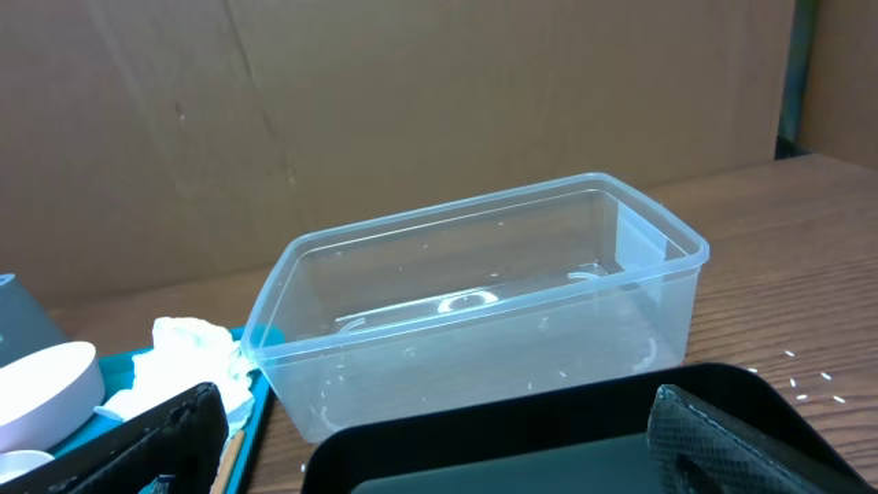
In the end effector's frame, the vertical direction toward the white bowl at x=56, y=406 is down.
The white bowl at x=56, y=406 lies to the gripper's left.
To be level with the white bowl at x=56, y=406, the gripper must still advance 8 in.
